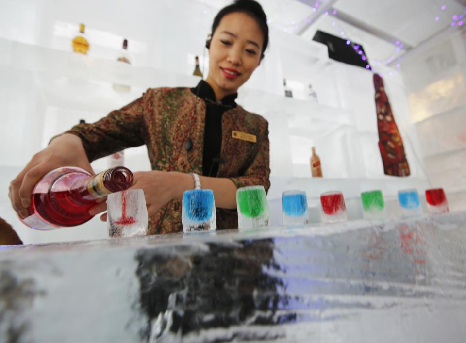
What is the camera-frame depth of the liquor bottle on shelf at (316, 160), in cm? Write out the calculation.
Edge pixels: (313, 146), (317, 177)
True size across the view ≈ 26.7 cm
Apparent size = sqrt((317 - 313)^2 + (177 - 146)^2) = 31 px
Focal length ≈ 260 px
Distance from the camera = focal length * true size / apparent size = 260 * 26.7 / 31 = 223.9 cm
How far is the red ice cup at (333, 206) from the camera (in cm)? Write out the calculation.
Edge pixels: (333, 191), (333, 222)
True size across the view ≈ 8.8 cm
Apparent size = 222 - 191 = 31 px
Distance from the camera = focal length * true size / apparent size = 260 * 8.8 / 31 = 73.8 cm
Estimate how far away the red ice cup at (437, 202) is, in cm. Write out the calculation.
Edge pixels: (434, 188), (439, 213)
True size across the view ≈ 12.0 cm
Apparent size = sqrt((439 - 434)^2 + (213 - 188)^2) = 25 px
Distance from the camera = focal length * true size / apparent size = 260 * 12.0 / 25 = 124.8 cm
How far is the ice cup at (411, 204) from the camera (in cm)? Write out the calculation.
Edge pixels: (409, 189), (409, 216)
True size across the view ≈ 11.4 cm
Apparent size = 216 - 189 = 27 px
Distance from the camera = focal length * true size / apparent size = 260 * 11.4 / 27 = 109.8 cm
